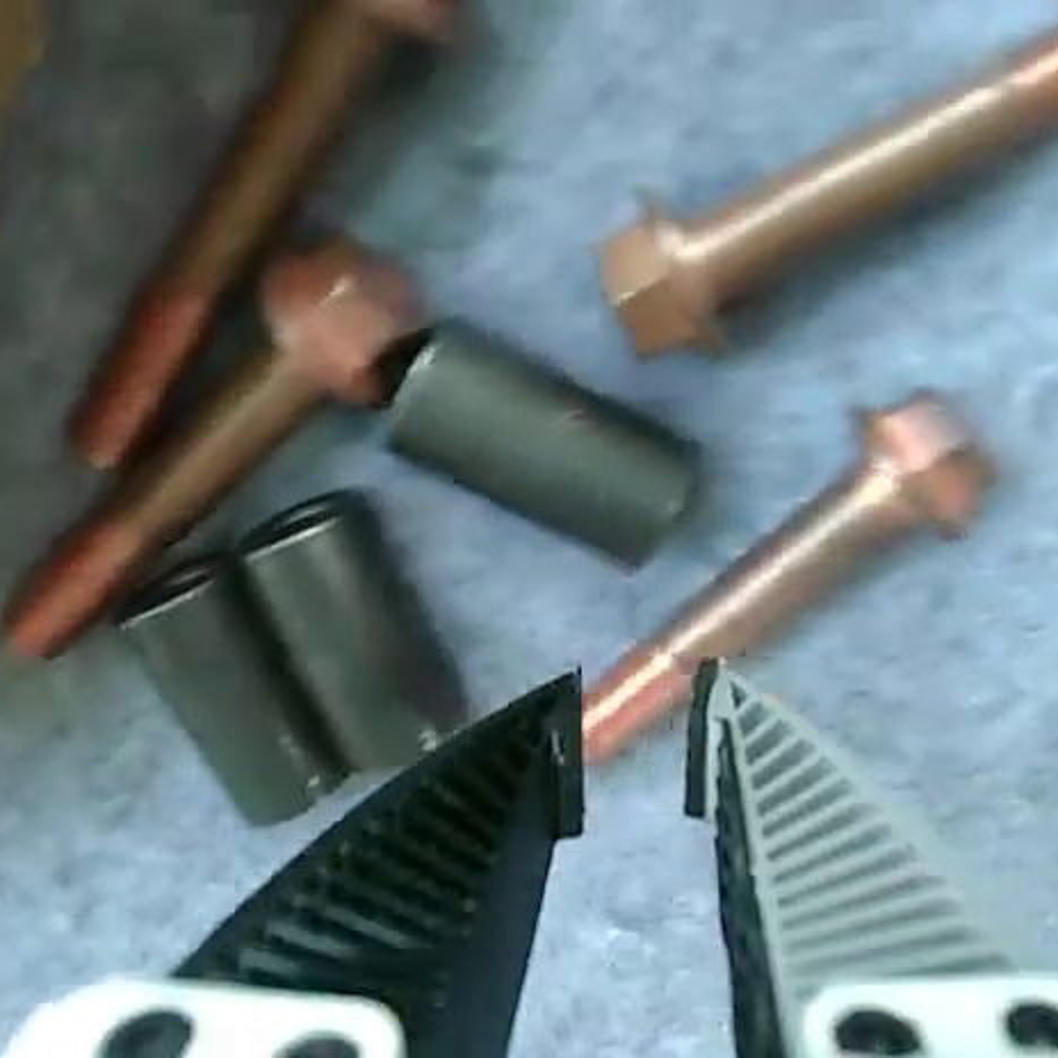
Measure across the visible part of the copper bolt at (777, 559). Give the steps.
Physical size ≈ 5.1 cm
Edges: (620, 660), (970, 436)
Size in the image = √((970 − 620)² + (660 − 436)²) = 416 px
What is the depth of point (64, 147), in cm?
11.9
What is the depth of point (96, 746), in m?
0.15
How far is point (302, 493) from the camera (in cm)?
13.3
